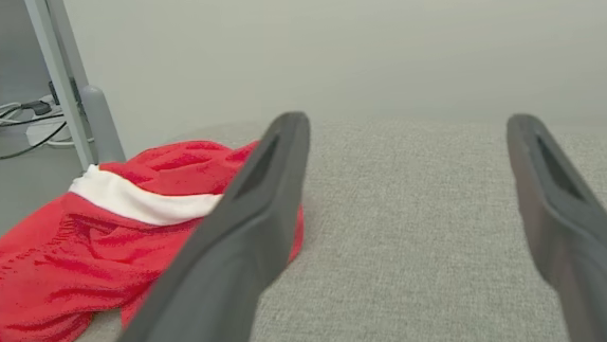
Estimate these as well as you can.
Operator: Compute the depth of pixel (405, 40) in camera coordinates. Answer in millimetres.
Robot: 697 mm
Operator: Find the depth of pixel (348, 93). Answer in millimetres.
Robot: 779 mm
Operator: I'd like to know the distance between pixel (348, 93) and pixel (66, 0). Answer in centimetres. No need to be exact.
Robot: 47 cm
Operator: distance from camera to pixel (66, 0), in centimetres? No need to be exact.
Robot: 87 cm
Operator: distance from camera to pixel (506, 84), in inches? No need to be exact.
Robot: 27 in
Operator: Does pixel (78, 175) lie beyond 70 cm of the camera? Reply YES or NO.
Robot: YES
